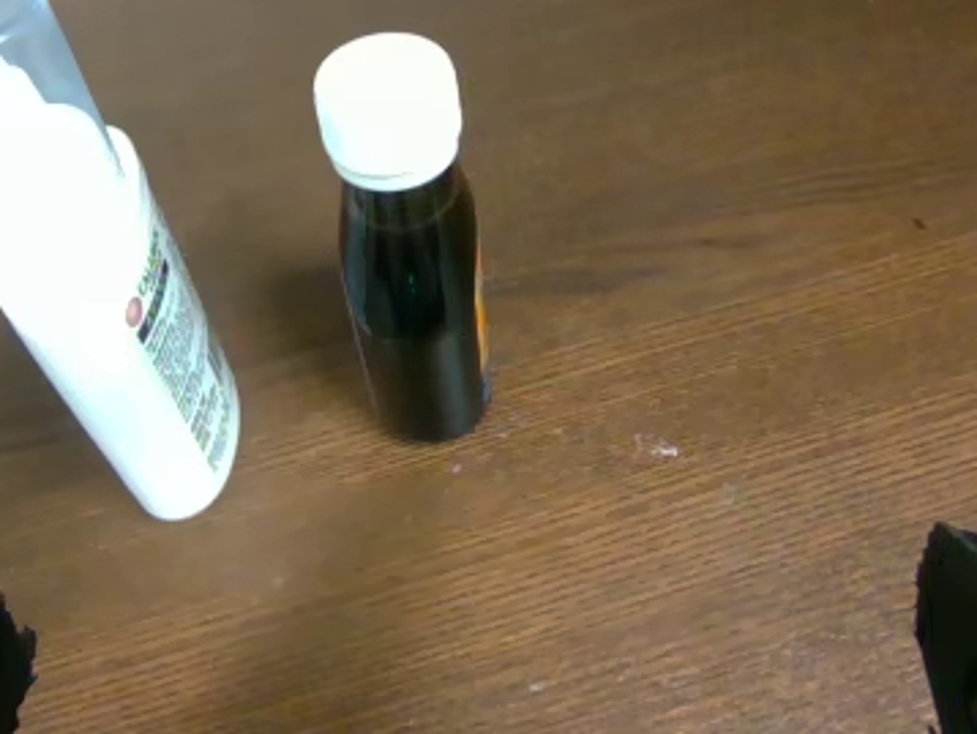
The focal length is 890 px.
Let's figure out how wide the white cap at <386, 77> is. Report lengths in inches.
about 1.2 inches
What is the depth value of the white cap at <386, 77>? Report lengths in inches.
about 7.2 inches
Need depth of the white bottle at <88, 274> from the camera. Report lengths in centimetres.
about 18.0 centimetres
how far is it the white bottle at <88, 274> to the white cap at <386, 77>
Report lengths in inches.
about 2.9 inches
